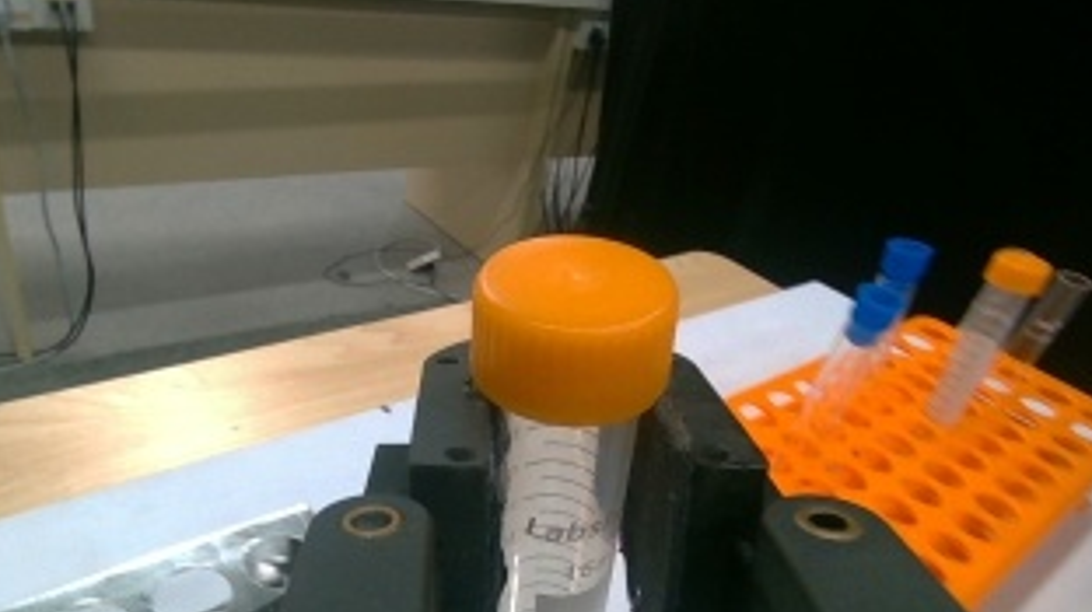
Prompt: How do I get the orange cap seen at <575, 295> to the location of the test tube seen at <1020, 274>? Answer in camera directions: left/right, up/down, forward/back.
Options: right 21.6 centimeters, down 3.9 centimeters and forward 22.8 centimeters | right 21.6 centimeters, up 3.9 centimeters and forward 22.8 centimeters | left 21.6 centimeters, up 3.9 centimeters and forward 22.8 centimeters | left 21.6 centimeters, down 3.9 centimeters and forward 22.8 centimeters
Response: right 21.6 centimeters, up 3.9 centimeters and forward 22.8 centimeters

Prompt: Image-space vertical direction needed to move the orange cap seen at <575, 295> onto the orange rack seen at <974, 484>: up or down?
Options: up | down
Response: down

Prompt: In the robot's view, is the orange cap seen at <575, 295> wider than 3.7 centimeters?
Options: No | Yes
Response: No

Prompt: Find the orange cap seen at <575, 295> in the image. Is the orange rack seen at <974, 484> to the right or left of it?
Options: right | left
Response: right

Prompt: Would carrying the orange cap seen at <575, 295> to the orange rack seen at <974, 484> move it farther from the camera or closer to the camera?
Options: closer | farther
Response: farther

